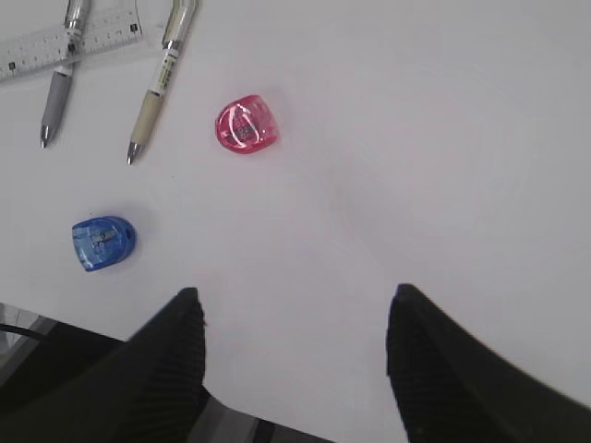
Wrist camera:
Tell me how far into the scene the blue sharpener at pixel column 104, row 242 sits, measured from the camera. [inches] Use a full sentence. In camera coordinates, the blue sharpener at pixel column 104, row 242 has a depth of 12.8 in.
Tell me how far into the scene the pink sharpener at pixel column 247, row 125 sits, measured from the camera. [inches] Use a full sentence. In camera coordinates, the pink sharpener at pixel column 247, row 125 has a depth of 12.5 in.
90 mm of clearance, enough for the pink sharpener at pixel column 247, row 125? yes
